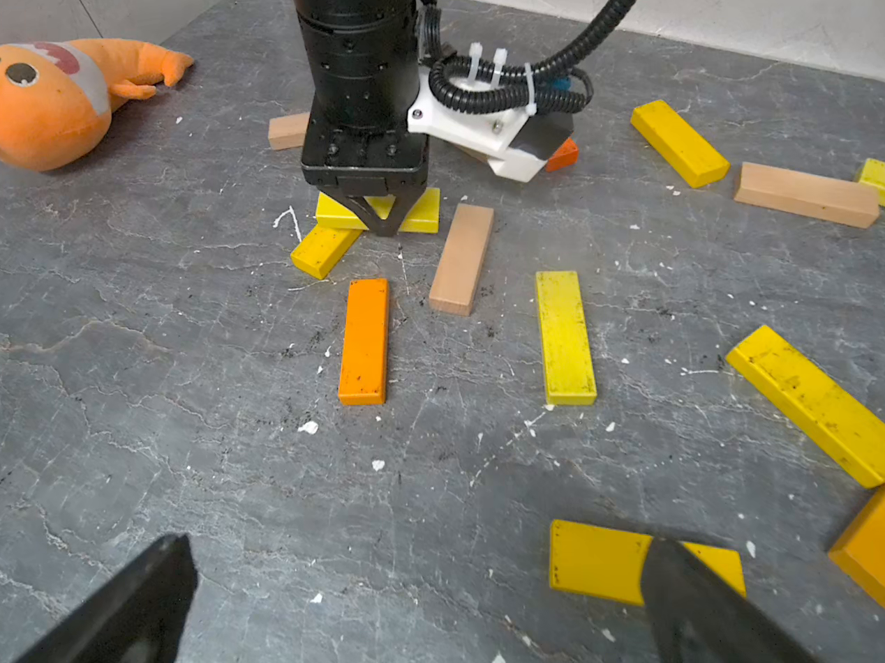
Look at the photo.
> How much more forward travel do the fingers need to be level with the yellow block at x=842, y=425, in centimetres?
14.3
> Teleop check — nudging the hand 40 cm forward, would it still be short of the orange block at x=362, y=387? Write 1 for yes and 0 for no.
0
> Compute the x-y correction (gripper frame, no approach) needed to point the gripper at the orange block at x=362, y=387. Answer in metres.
left 0.042; down 0.098
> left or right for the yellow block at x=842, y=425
right
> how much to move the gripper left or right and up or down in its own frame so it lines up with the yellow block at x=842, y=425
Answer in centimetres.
right 23.3; down 9.2
